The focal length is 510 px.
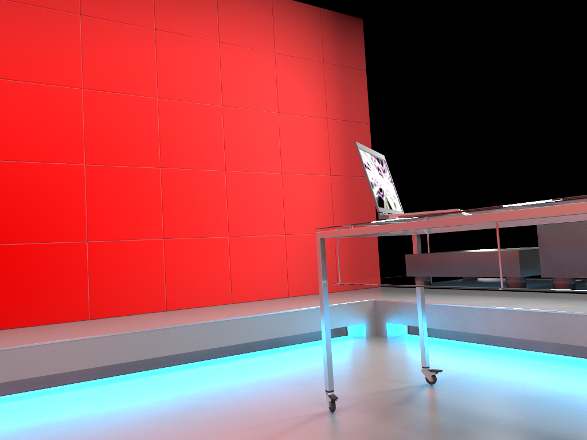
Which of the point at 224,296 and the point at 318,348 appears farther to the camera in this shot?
the point at 224,296

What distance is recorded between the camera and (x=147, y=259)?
3.46m

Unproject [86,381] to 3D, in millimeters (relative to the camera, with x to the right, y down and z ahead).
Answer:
(-1069, 835, 2630)

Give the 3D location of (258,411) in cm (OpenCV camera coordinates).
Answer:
(-14, 74, 196)

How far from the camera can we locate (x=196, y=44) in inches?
150

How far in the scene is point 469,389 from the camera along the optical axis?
208 centimetres

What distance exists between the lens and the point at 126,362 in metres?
2.75

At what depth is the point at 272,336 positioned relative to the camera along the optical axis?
3029 mm

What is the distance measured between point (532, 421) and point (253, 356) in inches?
66.8

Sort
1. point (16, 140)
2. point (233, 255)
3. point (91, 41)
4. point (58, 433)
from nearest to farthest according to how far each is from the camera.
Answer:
point (58, 433), point (16, 140), point (91, 41), point (233, 255)

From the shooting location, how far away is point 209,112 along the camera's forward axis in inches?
150

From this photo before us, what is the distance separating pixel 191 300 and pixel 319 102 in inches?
79.2

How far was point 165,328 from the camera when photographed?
268 centimetres

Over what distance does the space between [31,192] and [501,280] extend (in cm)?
281

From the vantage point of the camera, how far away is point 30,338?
8.28 feet

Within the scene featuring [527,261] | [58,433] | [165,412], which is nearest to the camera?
[527,261]

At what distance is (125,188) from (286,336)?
57.6 inches

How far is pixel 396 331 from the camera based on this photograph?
344 cm

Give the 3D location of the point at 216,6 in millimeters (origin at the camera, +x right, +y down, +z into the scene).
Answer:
(-591, -1654, 3926)

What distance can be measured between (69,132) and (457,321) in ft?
8.73

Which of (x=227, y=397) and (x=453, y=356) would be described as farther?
(x=453, y=356)

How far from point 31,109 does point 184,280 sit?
1.47m

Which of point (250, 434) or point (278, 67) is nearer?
point (250, 434)
